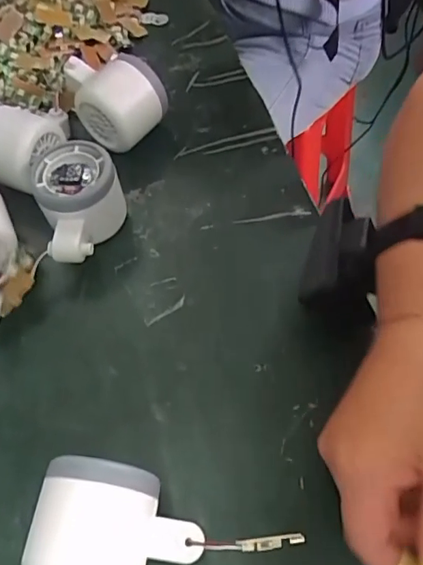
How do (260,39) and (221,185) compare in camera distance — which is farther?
(260,39)

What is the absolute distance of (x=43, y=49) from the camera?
1.582 ft

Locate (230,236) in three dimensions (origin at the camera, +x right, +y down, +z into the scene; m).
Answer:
(0.014, -0.034, 0.380)

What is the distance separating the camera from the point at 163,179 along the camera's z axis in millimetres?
410

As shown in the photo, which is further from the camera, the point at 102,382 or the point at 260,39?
the point at 260,39

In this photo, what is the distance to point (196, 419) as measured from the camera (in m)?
0.31

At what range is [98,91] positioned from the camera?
391 mm

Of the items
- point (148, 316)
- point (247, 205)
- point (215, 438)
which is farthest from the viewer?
point (247, 205)

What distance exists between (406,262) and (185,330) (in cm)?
15.0

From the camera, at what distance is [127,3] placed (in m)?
0.53

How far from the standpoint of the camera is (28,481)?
0.29 m

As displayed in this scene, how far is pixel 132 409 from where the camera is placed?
31.4 cm

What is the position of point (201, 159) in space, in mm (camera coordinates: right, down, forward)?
(-8, -101, 424)

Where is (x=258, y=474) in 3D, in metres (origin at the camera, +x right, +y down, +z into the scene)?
(0.027, 0.111, 0.290)

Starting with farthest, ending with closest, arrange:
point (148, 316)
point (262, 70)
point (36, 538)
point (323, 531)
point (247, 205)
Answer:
point (262, 70) > point (247, 205) > point (148, 316) > point (323, 531) > point (36, 538)

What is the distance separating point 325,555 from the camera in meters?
0.27

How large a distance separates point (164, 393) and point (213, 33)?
1.201 feet

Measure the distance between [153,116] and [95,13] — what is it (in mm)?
177

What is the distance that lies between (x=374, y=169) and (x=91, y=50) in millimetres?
857

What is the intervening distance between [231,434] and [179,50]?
1.231 feet

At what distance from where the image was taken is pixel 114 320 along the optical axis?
35.0cm

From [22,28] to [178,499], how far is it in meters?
0.44
